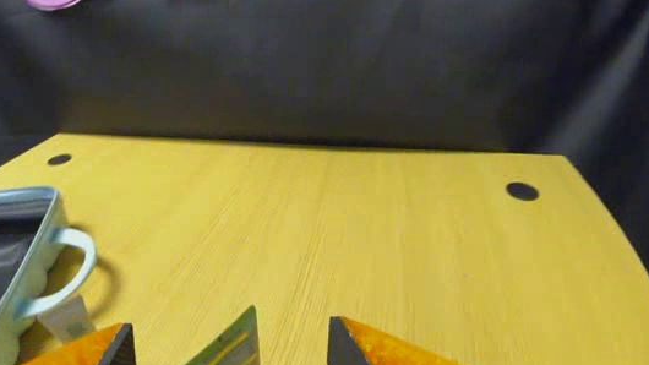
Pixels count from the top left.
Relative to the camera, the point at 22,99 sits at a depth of 733 mm.
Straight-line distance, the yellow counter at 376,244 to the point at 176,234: 249 mm.
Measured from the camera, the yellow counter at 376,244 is 467 mm away.
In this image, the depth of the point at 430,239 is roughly 472 mm.
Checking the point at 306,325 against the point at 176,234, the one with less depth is the point at 306,325.
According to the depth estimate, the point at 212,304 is 372 mm from the camera.
